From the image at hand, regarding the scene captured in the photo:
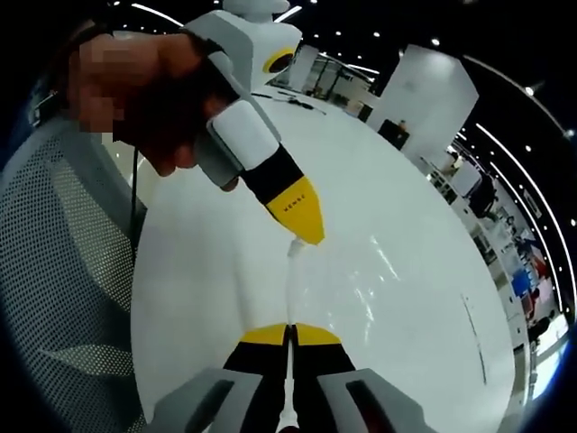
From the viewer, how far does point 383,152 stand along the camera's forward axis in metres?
0.819

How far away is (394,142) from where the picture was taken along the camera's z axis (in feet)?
6.191

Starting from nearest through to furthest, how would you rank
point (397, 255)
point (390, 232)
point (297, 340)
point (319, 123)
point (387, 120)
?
point (297, 340), point (397, 255), point (390, 232), point (319, 123), point (387, 120)

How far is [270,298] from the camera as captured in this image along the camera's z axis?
0.575ft

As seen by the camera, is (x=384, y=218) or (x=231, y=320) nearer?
(x=231, y=320)

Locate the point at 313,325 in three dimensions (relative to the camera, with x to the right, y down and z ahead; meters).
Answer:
(0.024, 0.095, 0.170)

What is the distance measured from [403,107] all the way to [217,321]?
8.970 feet

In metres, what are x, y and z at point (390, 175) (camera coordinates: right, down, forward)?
(0.355, -0.187, 0.580)

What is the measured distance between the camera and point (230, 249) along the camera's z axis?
0.640 ft

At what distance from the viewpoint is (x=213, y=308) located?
0.488 ft

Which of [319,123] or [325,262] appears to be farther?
[319,123]

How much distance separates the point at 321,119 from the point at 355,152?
31.0 centimetres

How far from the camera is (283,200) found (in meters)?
0.095

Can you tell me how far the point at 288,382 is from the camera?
0.124 m

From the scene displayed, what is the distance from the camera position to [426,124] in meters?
1.559

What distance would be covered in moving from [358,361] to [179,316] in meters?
0.180

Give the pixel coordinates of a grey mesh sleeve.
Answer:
(63, 271)

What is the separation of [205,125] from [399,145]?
8.060 ft
